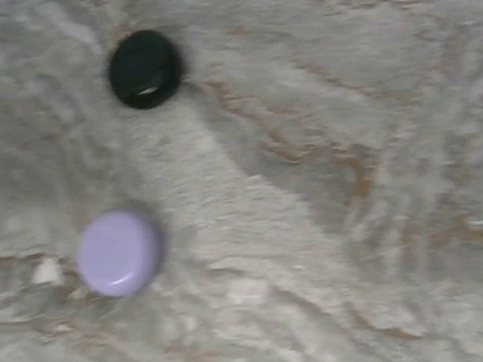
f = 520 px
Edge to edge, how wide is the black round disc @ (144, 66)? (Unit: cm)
4.6cm.
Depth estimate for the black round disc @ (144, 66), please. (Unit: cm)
30.6cm.
